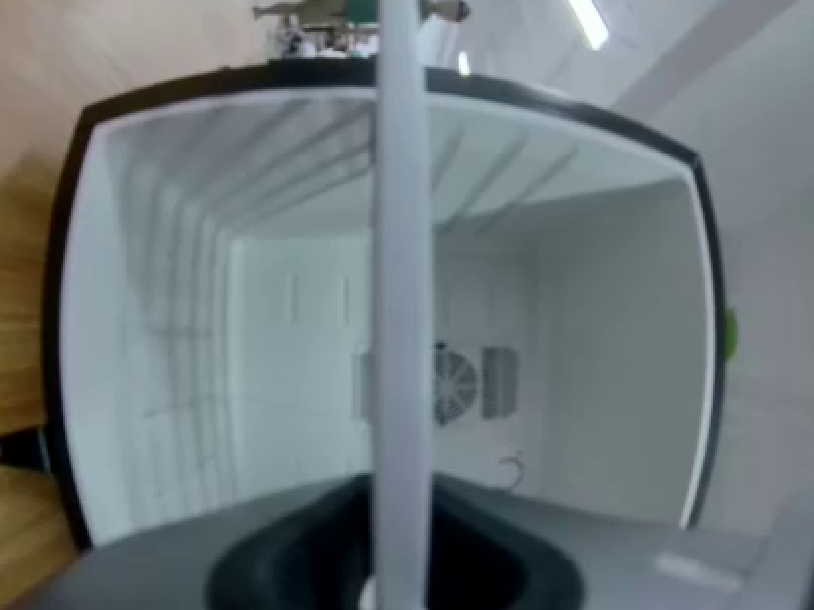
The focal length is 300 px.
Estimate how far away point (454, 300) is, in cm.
33.7
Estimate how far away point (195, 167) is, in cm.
17.3
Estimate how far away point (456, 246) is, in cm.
33.2
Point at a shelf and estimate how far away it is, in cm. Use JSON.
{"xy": [401, 218], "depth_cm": 7.3}
